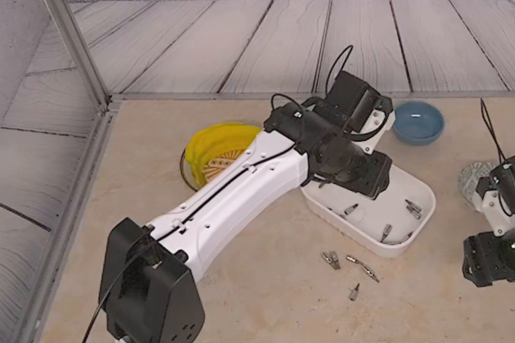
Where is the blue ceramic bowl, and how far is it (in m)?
(415, 123), 1.161 m
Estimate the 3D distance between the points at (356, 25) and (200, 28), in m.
0.336
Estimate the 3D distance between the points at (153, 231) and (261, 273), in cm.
48.2
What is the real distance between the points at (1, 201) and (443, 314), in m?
0.773
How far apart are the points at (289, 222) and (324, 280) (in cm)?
13.7
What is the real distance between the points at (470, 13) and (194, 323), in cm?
86.0
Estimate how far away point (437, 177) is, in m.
1.072
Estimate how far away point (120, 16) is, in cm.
110.7
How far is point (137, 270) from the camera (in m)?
0.535
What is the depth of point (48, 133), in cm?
105.2
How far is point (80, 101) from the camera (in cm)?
120.3
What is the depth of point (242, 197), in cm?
52.9
